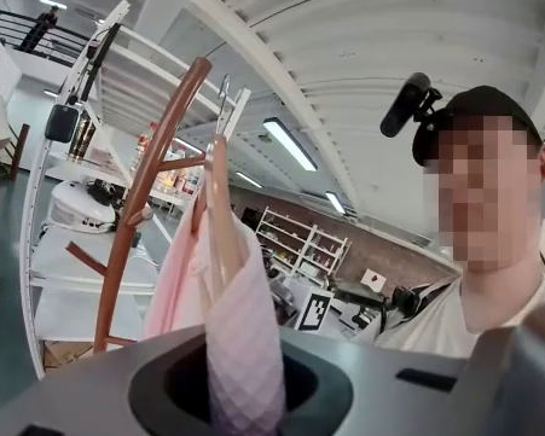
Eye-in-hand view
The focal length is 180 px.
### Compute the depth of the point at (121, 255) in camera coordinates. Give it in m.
0.24m

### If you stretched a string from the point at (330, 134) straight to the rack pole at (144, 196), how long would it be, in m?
2.56m

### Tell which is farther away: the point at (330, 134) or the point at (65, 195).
the point at (330, 134)

